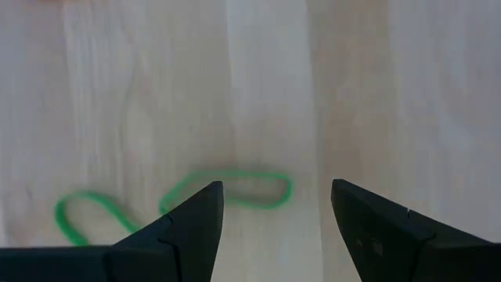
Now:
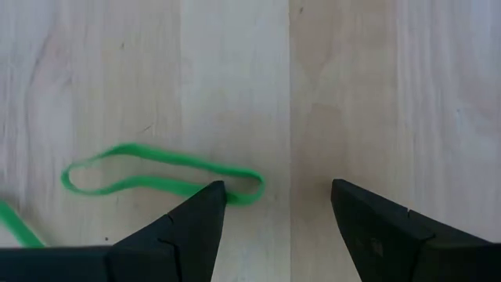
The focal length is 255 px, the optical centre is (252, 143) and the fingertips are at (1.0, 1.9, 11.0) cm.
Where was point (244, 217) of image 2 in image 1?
[275, 219]
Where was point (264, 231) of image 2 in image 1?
[294, 232]
